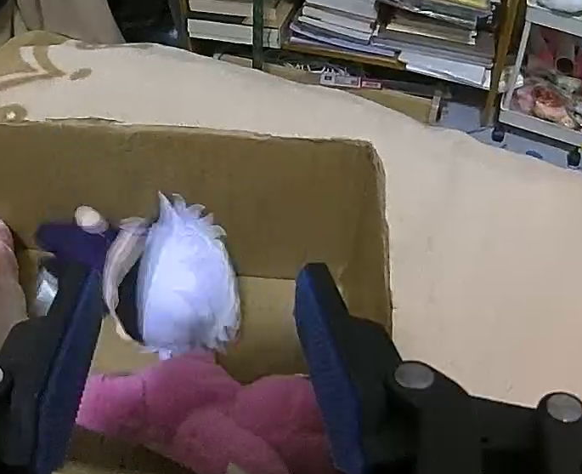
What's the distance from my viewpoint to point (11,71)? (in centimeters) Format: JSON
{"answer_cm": 46.2}
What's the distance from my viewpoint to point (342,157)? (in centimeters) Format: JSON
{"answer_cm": 22.0}
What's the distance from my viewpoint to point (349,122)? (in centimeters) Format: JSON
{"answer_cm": 40.6}
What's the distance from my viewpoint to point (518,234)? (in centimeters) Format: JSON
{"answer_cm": 33.4}
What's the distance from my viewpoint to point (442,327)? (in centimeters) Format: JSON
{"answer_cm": 29.1}
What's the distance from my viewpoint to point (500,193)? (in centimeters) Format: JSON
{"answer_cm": 35.7}
